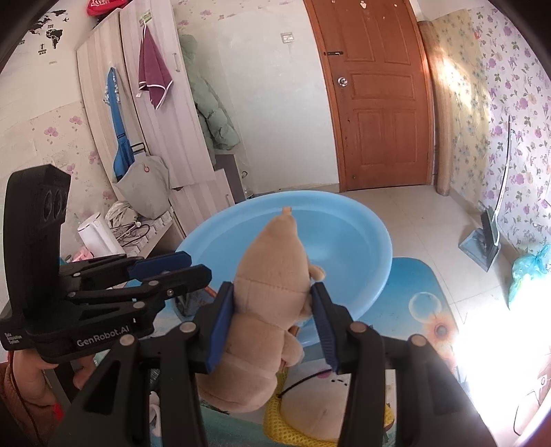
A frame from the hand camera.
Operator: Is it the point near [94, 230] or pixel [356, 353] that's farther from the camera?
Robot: the point near [94, 230]
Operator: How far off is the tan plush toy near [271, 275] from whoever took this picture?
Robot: 10.5 centimeters
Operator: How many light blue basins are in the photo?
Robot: There is one light blue basin.
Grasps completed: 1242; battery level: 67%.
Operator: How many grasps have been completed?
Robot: 1242 grasps have been completed.
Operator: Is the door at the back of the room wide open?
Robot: No, the door is closed.
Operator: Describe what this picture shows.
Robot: A black gripper is at a tan plush toy in front of a light blue basin, in a room with floral wallpaper, a light tiled floor and a door at the back.
